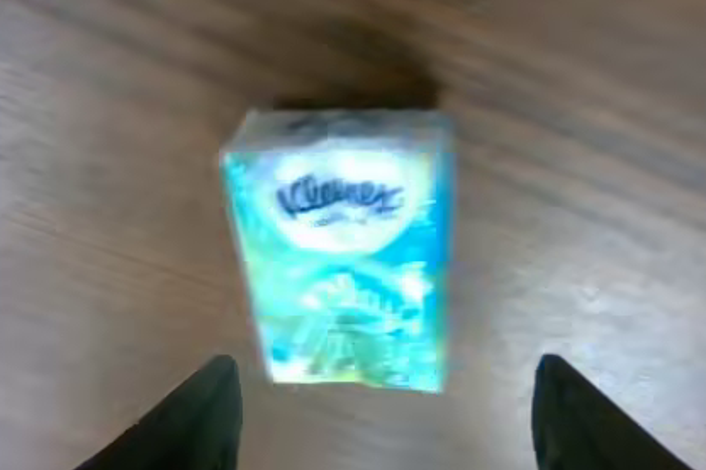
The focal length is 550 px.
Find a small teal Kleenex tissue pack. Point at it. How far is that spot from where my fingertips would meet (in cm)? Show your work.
Where the fingertips would meet: at (375, 386), depth ≈ 9.5 cm
Small teal Kleenex tissue pack: at (340, 250), depth ≈ 13.8 cm
Ahead = object depth - fingertip depth = 13.8 - 9.5 = 4.3 cm
Right of the fingertips ≈ -0.9 cm
Down from the fingertips ≈ -1.8 cm
Total distance = sqrt(ahead^2 + right^2 + down^2) = sqrt(4.3^2 + (-0.9)^2 + (-1.8)^2) = 4.7 cm
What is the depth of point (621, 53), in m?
0.133
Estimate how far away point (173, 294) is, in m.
0.191
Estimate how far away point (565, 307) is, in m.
0.169
